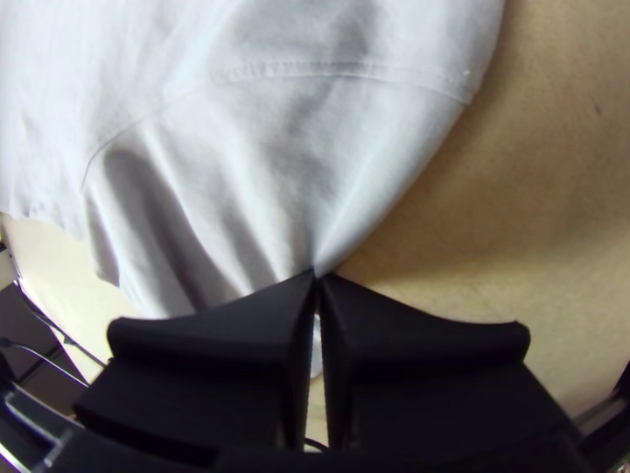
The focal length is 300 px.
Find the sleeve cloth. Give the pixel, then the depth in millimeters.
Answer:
(250, 175), 99 millimeters

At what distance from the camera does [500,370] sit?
0.039 metres

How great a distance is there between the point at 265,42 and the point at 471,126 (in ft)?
0.224

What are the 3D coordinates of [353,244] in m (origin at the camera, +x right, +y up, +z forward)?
(0.013, -0.003, 0.103)

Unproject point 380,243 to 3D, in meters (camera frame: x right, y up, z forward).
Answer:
(0.023, -0.003, 0.103)

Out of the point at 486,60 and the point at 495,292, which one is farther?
the point at 495,292

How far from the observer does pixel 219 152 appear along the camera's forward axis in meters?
0.100

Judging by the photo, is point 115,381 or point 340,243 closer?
point 115,381

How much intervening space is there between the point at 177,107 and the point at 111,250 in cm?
10.1

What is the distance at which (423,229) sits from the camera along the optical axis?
3.83 inches

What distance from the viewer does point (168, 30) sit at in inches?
3.26

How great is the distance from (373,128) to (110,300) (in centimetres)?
21.7

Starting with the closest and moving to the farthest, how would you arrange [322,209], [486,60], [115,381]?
[115,381] < [486,60] < [322,209]

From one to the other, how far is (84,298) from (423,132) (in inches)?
11.41

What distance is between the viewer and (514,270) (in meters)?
0.094

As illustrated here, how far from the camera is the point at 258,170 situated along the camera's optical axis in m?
0.097

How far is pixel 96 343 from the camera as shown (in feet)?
0.845

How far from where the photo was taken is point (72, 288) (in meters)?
0.216
